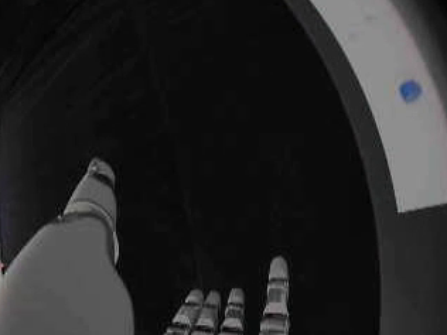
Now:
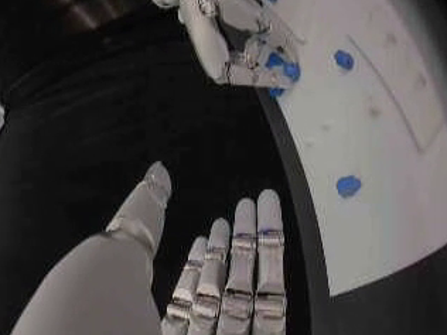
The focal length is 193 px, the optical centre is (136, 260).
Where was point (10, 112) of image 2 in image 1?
[0, 109]
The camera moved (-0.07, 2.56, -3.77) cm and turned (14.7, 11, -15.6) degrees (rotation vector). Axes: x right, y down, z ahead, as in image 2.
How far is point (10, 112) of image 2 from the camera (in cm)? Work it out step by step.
Match in image 1: (0, 109)
Lens distortion: too large to triangulate
Depth ≈ 134.5 cm
